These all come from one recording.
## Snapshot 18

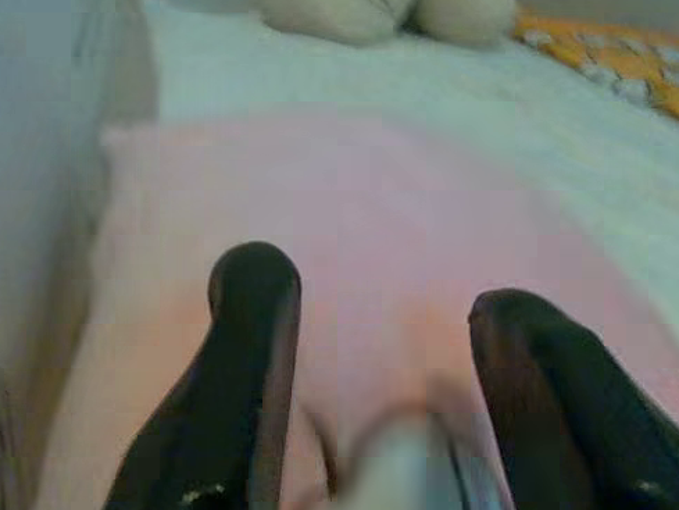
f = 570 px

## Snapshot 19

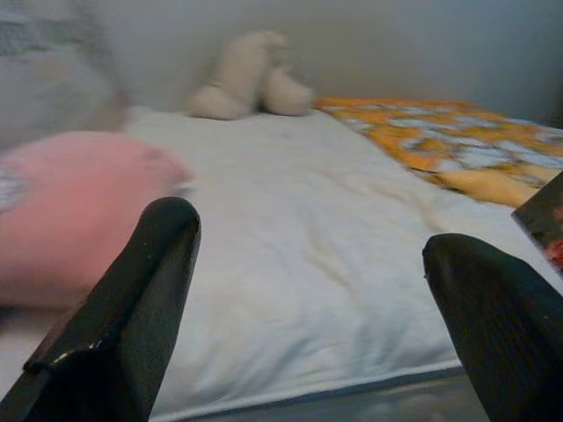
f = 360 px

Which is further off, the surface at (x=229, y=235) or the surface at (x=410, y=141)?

surface at (x=410, y=141)

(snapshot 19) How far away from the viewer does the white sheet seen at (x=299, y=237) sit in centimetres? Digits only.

58.6

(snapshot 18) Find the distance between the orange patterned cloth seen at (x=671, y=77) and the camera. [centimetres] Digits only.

111.8

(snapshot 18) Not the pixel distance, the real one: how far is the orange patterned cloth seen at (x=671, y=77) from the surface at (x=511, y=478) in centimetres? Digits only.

127.5

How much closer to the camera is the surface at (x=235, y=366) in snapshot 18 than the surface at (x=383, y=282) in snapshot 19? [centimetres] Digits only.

43.1

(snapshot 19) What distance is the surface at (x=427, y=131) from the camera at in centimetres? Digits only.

120.5

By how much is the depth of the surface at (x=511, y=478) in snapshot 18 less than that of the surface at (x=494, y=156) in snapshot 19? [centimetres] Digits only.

92.5

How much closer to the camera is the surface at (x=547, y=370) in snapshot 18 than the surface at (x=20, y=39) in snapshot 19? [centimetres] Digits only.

64.2

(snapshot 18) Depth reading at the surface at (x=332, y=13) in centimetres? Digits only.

93.4

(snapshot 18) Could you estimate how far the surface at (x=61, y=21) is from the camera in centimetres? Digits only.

32.4

